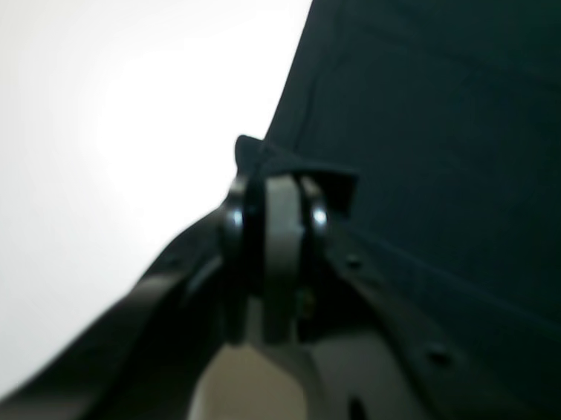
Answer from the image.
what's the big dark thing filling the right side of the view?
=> a piece of dark cloth, maybe a garment
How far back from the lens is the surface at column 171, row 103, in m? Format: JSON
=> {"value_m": 0.272}
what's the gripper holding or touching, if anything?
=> dark fabric
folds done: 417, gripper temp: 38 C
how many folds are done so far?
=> 417 folds
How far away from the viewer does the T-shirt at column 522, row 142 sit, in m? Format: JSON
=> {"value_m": 0.284}
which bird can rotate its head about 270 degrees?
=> an owl
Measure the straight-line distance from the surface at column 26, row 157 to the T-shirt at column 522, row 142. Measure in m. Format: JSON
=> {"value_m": 0.325}
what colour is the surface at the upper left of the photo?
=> white
